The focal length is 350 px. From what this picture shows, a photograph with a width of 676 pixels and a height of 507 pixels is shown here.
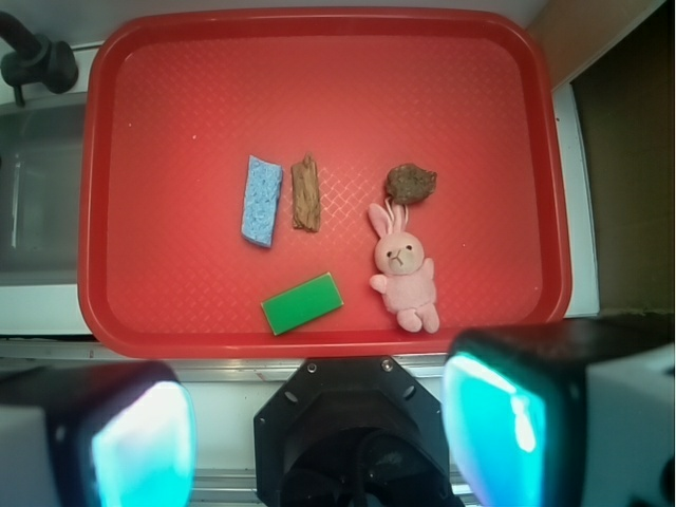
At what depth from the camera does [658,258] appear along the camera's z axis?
0.781 ft

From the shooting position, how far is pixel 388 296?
27.5 centimetres

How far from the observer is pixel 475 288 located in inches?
11.76

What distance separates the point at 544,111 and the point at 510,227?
10.8 cm

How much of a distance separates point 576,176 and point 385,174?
0.177m

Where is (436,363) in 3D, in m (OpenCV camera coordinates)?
(0.097, 0.089, 0.290)

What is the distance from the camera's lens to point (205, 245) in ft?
0.991

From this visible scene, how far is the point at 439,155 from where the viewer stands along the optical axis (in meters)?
0.309

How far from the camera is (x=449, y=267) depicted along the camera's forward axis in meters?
0.300

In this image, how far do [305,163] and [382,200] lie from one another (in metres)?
0.075

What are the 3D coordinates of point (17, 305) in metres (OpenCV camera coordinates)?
(-0.288, 0.045, 0.307)

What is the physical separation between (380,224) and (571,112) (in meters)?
0.215

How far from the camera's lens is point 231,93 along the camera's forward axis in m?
0.313

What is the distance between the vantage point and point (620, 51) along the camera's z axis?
245 millimetres
